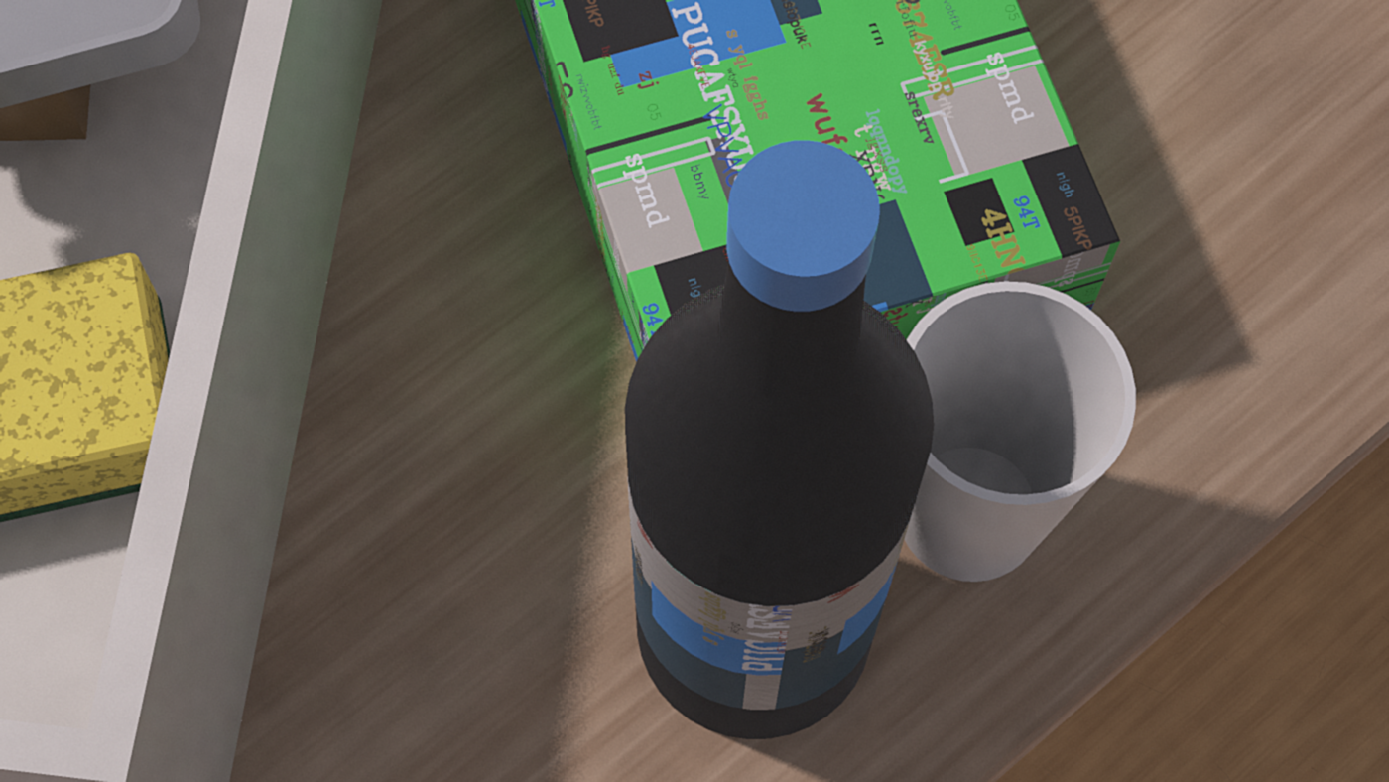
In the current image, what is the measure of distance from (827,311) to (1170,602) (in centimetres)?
30.9

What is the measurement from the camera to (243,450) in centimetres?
67.5

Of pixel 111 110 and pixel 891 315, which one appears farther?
pixel 111 110

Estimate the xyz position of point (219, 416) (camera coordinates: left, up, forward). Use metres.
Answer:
(0.135, -0.007, 0.641)

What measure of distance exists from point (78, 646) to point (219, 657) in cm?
7.0

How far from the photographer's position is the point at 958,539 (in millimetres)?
681

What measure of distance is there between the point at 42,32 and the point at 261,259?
0.136 m

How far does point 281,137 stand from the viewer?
0.678 metres

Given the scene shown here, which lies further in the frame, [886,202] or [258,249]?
[886,202]

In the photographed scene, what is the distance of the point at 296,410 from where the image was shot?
2.437 ft

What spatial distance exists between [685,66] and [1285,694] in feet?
2.959

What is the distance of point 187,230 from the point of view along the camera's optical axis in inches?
30.42

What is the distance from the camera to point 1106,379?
65.5cm

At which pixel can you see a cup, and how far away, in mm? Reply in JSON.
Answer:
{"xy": [1013, 423], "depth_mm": 722}

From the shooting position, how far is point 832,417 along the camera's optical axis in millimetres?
507

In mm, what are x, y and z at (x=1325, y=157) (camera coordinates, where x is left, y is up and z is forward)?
(-221, 82, 790)

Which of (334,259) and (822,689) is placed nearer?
(822,689)

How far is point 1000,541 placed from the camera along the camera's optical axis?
674 mm
